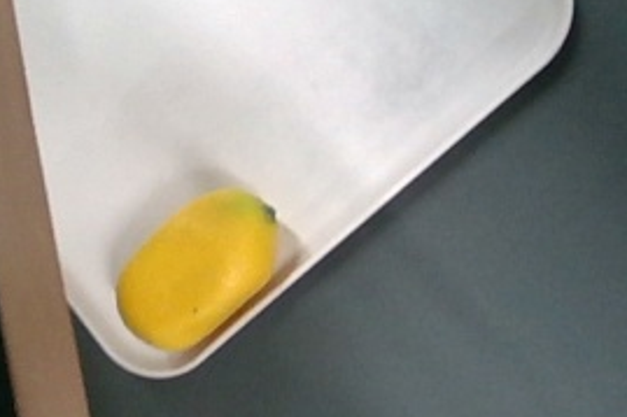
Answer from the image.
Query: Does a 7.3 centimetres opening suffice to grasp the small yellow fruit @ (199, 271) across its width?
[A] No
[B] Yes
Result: [B]
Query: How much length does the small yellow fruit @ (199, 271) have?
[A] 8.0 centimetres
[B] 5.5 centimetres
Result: [A]
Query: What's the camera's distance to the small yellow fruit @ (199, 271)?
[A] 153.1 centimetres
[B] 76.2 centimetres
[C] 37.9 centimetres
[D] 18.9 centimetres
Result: [C]
